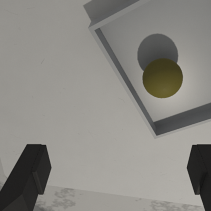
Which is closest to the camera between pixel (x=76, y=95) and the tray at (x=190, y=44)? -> tray at (x=190, y=44)
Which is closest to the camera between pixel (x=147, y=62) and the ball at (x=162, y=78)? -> ball at (x=162, y=78)
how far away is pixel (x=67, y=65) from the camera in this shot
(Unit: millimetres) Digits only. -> 255
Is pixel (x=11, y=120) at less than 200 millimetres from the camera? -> no
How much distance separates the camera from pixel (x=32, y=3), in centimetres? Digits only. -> 21.9
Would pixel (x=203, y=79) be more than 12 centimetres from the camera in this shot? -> yes
